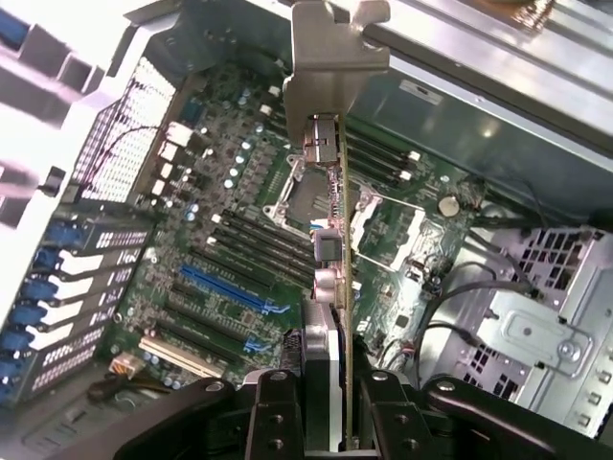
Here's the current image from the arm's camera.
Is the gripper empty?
No, it isn't.

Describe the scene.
A black gripper holds an expansion card with a metal bracket above an open computer case. Below it is a green circuit board with black slots, a blue slot and a cream-coloured slot. Metal case walls and some black cables surround the board.

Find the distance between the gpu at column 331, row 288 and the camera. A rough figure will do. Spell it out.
Six inches.

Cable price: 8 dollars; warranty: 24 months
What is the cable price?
8 dollars

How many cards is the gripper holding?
The gripper is holding one card.

